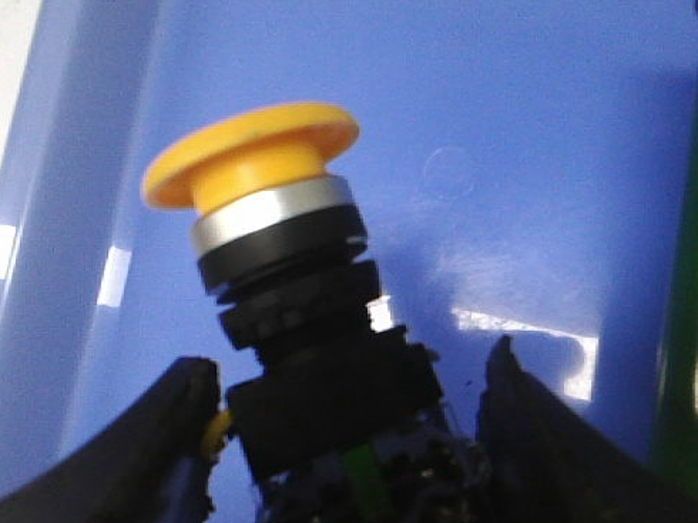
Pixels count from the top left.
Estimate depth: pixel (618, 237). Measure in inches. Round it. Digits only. 8
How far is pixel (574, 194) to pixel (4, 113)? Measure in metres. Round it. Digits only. 0.20
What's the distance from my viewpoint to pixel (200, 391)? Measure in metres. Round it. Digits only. 0.11
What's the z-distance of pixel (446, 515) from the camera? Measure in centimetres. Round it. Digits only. 11
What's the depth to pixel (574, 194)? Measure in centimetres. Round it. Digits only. 20
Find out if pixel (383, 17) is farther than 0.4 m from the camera No.
